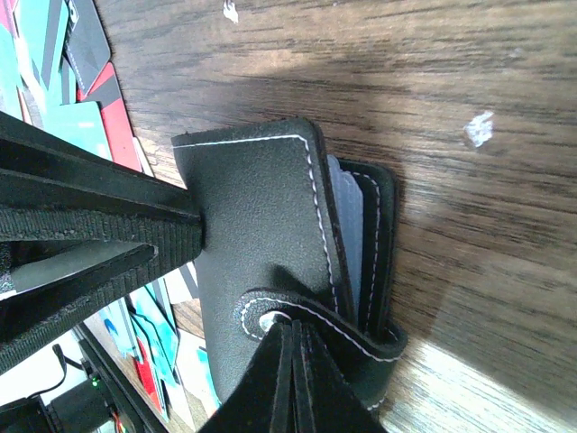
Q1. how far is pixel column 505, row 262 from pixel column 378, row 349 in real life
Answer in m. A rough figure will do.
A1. 0.03 metres

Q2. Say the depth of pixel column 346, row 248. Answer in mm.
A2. 86 millimetres

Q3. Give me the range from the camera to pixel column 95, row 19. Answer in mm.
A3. 161 millimetres

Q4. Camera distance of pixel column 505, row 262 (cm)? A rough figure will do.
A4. 7 centimetres

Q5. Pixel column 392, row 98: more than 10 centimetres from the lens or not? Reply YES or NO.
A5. NO

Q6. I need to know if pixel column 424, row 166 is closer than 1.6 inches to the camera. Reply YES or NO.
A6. NO

